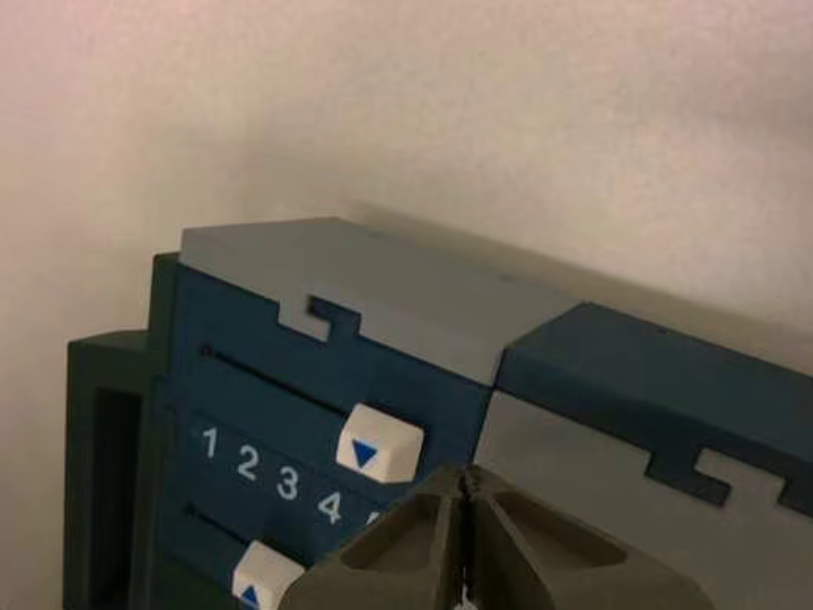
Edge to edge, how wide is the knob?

approximately 2.0 centimetres

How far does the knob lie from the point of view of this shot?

approximately 15.7 centimetres

